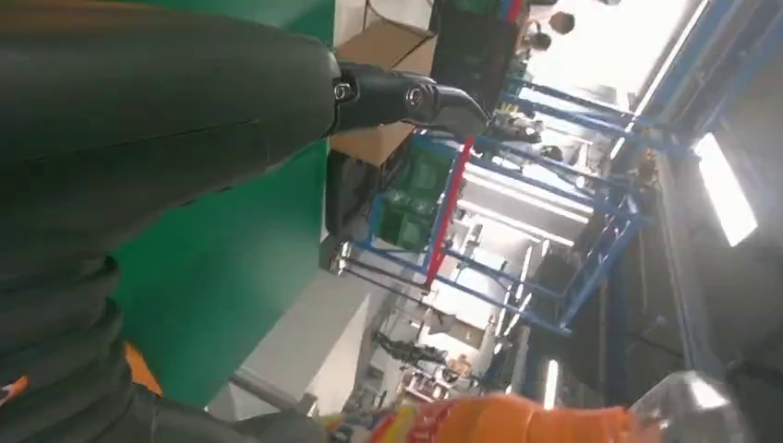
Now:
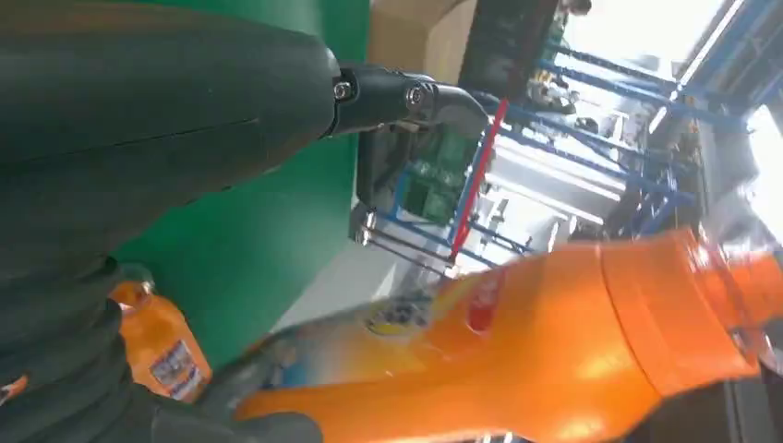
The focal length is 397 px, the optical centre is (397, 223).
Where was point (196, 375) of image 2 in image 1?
hidden
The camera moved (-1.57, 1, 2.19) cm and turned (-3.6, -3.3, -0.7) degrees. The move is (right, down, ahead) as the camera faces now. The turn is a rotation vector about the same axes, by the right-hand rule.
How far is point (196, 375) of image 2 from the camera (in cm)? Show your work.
In image 1: hidden, so can't triangulate
Depth by eye ≈ 60.0 cm
